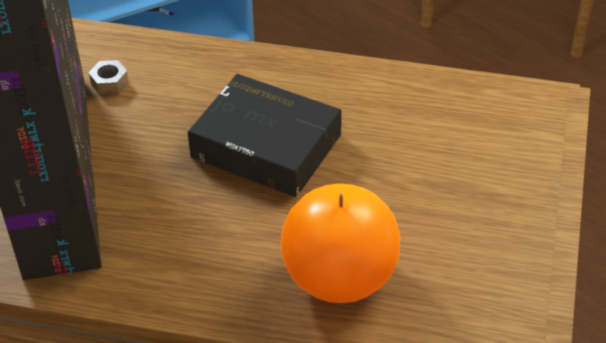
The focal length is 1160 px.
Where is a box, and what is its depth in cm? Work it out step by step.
Pixel: (265, 134)
Edge pixels: (206, 110), (325, 156)
Span in pixels = √((325 − 206)² + (156 − 110)²) = 128 px
Real span ≈ 9.4 cm
Distance = focal length × real span / span in pixels = 1160 × 9.4 / 128 = 85.2 cm
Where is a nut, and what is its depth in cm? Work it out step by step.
Pixel: (108, 72)
Edge pixels: (90, 79), (127, 76)
Span in pixels = √((127 − 90)² + (79 − 76)²) = 37 px
Real span ≈ 2.9 cm
Distance = focal length × real span / span in pixels = 1160 × 2.9 / 37 = 90.9 cm
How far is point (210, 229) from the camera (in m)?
0.806
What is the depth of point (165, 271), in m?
0.780
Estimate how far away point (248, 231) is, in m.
0.804
